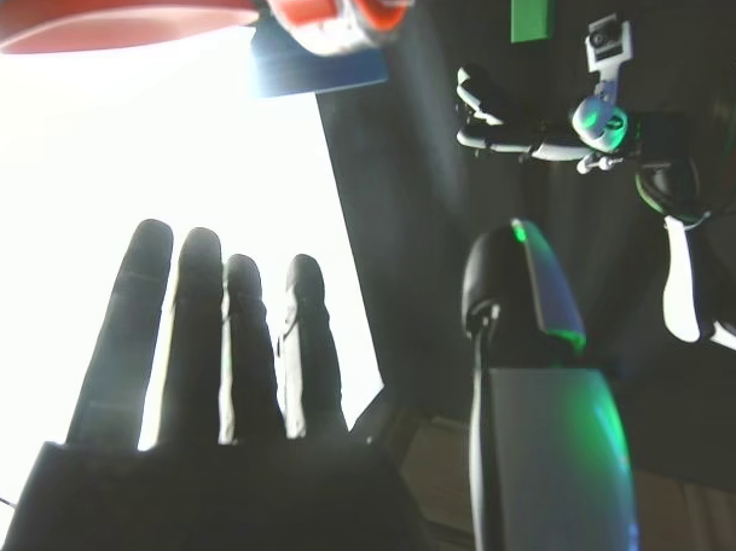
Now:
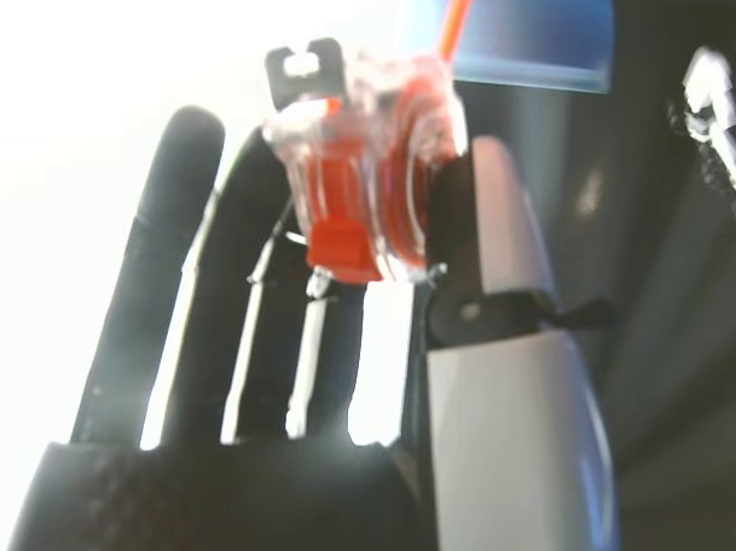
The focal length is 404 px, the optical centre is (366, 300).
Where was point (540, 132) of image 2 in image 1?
[430, 92]
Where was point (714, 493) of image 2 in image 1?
[674, 363]
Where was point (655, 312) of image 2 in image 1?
[567, 214]
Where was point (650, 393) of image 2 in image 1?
[588, 286]
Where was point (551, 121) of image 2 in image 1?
[436, 81]
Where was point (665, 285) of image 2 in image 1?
[567, 189]
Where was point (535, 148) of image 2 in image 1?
[431, 105]
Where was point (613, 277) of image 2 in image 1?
[524, 194]
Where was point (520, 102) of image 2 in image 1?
[408, 72]
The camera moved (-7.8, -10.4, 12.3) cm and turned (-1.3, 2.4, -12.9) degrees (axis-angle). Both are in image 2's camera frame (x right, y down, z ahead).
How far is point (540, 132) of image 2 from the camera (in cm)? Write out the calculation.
In image 1: (430, 92)
Lens distortion: small
Corrected for the turn = (430, 92) rotated by (1.3, -2.4, 12.9) degrees = (459, 100)
Shift in x = 459 - 540 = -81 px
Pixels from centre = 459 - 366 = 93 px
Depth = (focal length · move right - pixels from centre · move ahead) / shift = (404 · (-7.8) - 93 · 12.3) / (-81) = (-3151.2 - 1143.9) / (-81) = -4295.1 / (-81) = 53.0 cm
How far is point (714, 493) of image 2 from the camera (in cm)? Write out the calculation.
In image 1: (674, 363)
Lens distortion: too large to triangulate
Estimated depth ≈ 67.2 cm
